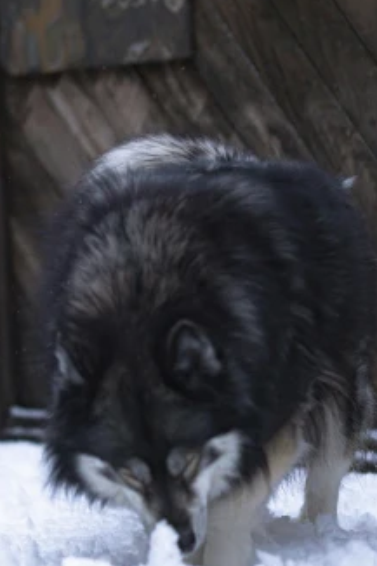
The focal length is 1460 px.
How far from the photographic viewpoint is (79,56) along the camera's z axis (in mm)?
5777

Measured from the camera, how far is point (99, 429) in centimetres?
326

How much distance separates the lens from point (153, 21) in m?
5.52

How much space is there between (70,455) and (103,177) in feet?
2.63

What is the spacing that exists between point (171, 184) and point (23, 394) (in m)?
2.78

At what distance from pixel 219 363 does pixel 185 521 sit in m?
0.35

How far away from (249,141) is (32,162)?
116 centimetres

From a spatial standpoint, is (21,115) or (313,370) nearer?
(313,370)

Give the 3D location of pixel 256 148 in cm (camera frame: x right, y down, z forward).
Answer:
(25, -49, 532)

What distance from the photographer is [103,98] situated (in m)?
5.79

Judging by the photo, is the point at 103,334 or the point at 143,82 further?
the point at 143,82

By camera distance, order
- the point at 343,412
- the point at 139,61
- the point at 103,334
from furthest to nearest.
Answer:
the point at 139,61, the point at 343,412, the point at 103,334

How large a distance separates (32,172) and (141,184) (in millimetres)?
2568

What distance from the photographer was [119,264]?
11.2 ft

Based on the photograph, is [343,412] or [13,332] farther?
[13,332]

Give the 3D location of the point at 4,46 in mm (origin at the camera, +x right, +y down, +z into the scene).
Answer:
(-768, -989, 6061)

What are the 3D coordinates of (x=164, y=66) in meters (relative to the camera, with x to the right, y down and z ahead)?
(-0.09, -0.82, 5.57)

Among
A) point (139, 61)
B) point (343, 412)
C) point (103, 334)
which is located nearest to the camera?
point (103, 334)

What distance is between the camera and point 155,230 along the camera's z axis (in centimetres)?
343

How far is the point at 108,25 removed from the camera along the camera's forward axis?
5651 millimetres

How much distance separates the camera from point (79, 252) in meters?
3.57

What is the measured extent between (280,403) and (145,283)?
1.46ft

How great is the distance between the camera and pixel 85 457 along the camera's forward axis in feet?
10.9
